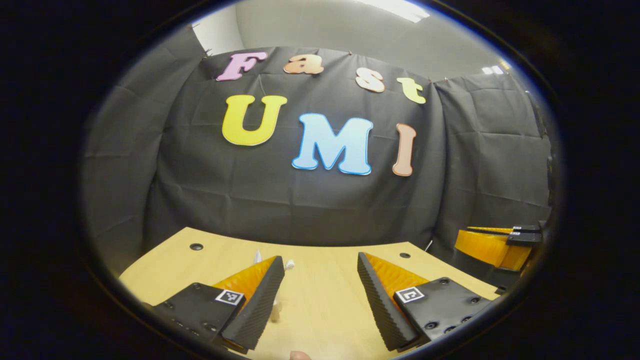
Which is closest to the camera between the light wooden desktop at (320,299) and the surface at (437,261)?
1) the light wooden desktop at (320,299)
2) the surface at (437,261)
1) the light wooden desktop at (320,299)
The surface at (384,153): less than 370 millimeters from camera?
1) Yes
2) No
2) No
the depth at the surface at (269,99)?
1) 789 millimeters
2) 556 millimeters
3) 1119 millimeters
1) 789 millimeters
